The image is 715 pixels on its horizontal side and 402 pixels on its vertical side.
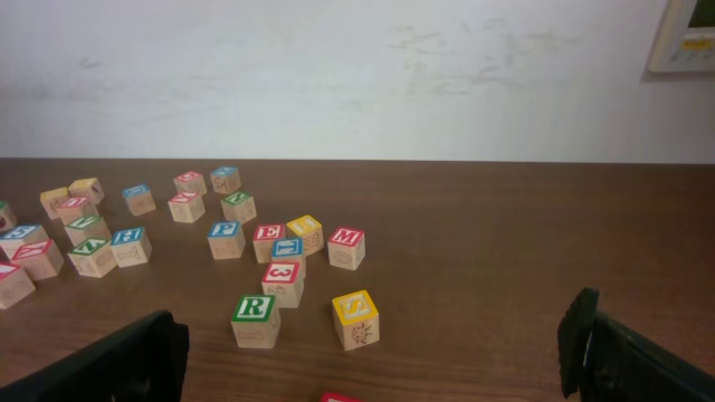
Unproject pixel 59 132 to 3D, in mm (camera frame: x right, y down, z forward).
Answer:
(-569, -131, 693)

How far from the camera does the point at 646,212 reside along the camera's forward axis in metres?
0.45

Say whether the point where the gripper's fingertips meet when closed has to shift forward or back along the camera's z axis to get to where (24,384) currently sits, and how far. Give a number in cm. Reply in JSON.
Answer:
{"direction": "back", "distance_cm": 3.8}

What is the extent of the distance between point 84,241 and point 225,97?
321 mm

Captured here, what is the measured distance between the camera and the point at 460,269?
0.37m

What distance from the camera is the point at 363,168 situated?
0.61m

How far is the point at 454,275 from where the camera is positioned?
366mm

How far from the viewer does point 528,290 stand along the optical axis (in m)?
0.34

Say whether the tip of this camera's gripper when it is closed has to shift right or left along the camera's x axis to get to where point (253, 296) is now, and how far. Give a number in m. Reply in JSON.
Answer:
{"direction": "left", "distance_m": 0.086}

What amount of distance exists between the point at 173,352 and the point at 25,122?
2.839 ft

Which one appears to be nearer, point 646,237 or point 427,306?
point 427,306

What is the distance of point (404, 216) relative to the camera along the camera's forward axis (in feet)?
1.54

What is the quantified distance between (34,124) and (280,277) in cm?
69.4

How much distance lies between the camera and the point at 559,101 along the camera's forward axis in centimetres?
54.7

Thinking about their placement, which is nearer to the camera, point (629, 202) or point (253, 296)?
point (253, 296)

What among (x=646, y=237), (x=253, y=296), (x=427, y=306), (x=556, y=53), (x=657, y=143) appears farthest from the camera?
(x=657, y=143)

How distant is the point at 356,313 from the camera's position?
0.29 meters

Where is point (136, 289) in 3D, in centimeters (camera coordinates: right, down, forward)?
(-22.3, 9.2, 36.9)

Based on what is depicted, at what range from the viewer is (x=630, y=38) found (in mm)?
494

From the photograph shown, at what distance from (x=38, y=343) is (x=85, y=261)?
0.09m

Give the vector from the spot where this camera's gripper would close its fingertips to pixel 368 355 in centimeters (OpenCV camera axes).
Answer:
(1.1, 8.9, 19.3)

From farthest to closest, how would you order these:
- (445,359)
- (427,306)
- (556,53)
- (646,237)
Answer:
(556,53)
(646,237)
(427,306)
(445,359)

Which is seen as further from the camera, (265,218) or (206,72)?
(206,72)

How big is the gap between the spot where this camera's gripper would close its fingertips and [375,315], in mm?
199

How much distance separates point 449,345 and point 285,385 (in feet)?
0.43

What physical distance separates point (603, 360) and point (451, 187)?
1.544 ft

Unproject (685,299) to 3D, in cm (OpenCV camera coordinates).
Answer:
(29.9, 9.0, 32.5)
